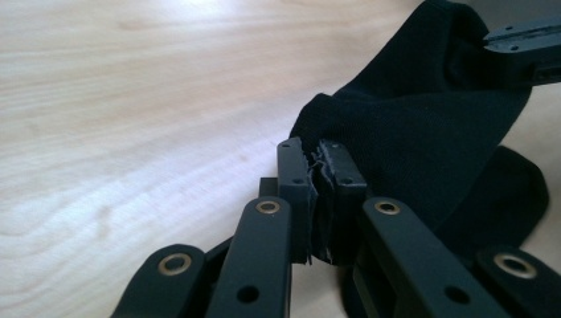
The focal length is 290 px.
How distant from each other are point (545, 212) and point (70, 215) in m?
0.29

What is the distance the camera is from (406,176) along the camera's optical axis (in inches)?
4.11

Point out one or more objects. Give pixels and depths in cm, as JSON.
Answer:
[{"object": "sock", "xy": [424, 125], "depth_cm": 11.1}]

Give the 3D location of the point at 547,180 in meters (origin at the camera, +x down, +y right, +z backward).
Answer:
(0.018, 0.213, -0.226)

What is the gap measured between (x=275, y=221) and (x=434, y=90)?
0.341 ft

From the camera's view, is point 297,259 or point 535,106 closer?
point 297,259

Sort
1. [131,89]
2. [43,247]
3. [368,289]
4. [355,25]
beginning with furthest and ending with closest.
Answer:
[355,25] > [131,89] > [43,247] > [368,289]

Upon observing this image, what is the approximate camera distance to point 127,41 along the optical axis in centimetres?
17.6

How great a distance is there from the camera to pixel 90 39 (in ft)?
0.56

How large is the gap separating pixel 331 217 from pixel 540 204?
200 millimetres

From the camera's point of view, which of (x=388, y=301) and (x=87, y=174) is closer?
(x=388, y=301)

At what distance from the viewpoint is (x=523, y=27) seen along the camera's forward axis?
124mm

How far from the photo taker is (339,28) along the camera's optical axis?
226mm

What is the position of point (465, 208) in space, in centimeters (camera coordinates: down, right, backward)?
(3.2, 11.9, -18.2)

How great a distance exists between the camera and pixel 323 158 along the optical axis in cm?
9.7

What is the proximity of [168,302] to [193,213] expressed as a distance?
0.347 feet

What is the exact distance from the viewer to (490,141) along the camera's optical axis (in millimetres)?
113

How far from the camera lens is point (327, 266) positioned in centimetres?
15.9
